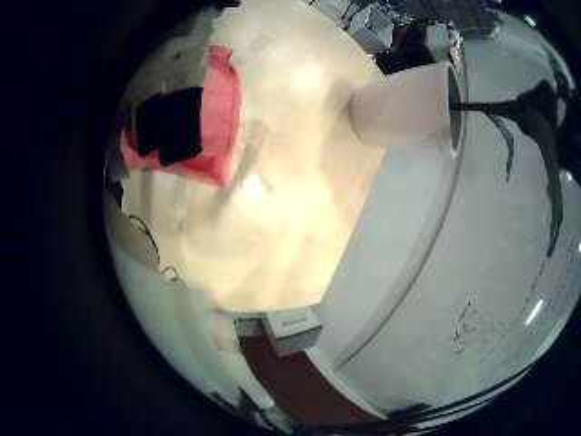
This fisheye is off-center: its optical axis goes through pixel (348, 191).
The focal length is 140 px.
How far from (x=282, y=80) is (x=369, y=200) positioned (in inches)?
32.06

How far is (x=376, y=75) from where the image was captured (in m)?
0.306

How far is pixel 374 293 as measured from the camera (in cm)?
72.2

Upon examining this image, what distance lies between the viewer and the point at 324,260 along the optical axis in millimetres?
361

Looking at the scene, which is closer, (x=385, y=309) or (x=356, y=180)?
(x=356, y=180)

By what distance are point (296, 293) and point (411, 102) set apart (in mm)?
526

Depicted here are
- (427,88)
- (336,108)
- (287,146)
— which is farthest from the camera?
(336,108)

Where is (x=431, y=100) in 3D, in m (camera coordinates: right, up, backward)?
(0.120, 0.132, -0.154)

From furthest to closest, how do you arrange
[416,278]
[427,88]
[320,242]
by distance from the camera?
[416,278]
[320,242]
[427,88]

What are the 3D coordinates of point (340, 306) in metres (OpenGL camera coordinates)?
(-0.063, -0.868, -0.843)

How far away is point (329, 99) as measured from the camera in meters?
0.251

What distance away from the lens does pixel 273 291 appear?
0.899 ft

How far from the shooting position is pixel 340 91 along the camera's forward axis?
26.0 cm

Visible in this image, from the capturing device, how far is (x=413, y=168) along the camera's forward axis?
76.5 centimetres

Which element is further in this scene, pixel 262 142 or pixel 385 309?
pixel 385 309

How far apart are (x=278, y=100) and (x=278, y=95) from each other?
0.010 m

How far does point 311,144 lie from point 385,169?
708mm

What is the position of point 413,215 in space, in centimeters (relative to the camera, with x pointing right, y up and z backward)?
(35.8, -12.9, -71.0)

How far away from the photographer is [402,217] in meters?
0.748

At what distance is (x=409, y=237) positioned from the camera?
2.277 feet

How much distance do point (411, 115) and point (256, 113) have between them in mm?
253

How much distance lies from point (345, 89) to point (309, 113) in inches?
4.40

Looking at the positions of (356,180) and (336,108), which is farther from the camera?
(356,180)
